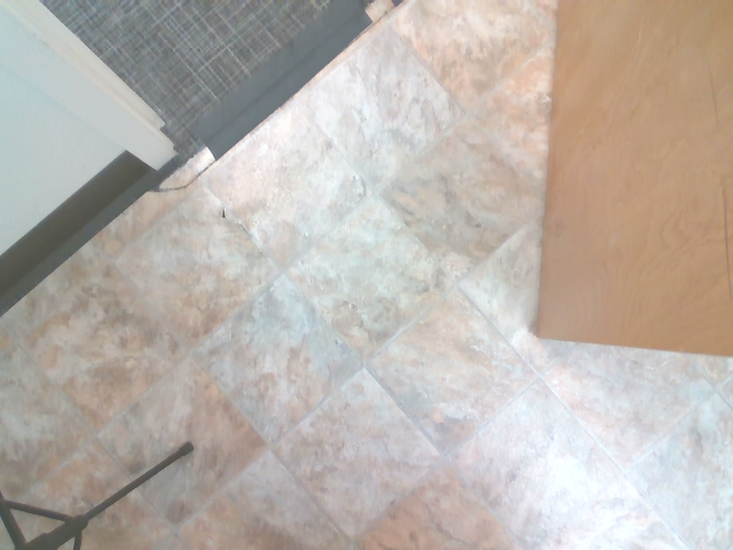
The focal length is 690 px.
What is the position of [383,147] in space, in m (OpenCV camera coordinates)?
(0.024, -0.191, 1.092)

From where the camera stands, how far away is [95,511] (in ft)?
3.24

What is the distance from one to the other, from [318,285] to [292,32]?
1.313 ft

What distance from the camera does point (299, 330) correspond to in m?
1.08

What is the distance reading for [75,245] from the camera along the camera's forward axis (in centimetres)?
109.0

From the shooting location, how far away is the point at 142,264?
3.569 ft

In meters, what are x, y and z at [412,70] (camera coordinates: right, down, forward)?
(0.071, -0.312, 1.095)

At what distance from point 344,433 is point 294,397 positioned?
0.312 feet

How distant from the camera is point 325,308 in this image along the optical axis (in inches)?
42.68

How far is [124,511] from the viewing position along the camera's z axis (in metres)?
1.08

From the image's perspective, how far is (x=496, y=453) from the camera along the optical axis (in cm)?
107.5

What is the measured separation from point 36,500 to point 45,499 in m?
0.01

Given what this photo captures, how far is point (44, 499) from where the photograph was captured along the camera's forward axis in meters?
1.08

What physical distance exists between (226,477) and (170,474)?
86 mm

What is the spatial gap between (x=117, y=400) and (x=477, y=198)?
64.0cm

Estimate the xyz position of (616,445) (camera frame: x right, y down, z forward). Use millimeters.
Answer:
(383, 272, 1078)

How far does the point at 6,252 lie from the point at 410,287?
609mm

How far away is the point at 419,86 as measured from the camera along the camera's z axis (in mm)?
1094
